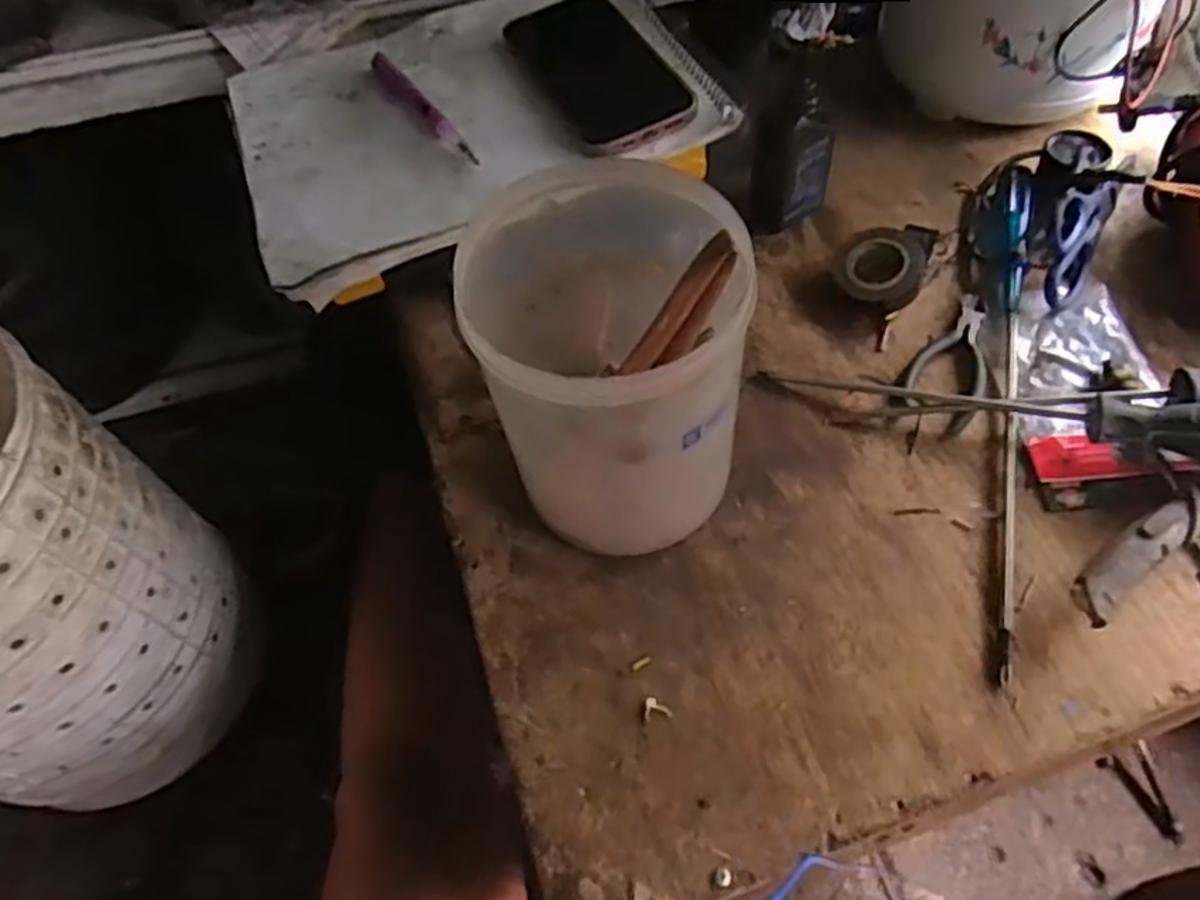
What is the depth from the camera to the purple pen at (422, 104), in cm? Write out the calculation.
Opposite edges: (371, 58), (478, 165)
Real size parallel to the image plane ≈ 10.2 cm
Apparent size = √((478 - 371)² + (165 - 58)²) = 151 px
Focal length ≈ 840 px
Distance = focal length · real size / apparent size = 840 · 10.2 / 151 = 56.7 cm
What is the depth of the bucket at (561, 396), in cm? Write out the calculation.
Opposite edges: (607, 159), (607, 555)
Real size parallel to the image plane ≈ 21.3 cm
Apparent size = 555 - 159 = 396 px
Distance = focal length · real size / apparent size = 840 · 21.3 / 396 = 45.2 cm
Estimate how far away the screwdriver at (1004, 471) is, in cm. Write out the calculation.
Opposite edges: (1017, 156), (990, 682)
Real size parallel to the image plane ≈ 33.8 cm
Apparent size = √((1017 - 990)² + (682 - 156)²) = 527 px
Distance = focal length · real size / apparent size = 840 · 33.8 / 527 = 53.9 cm
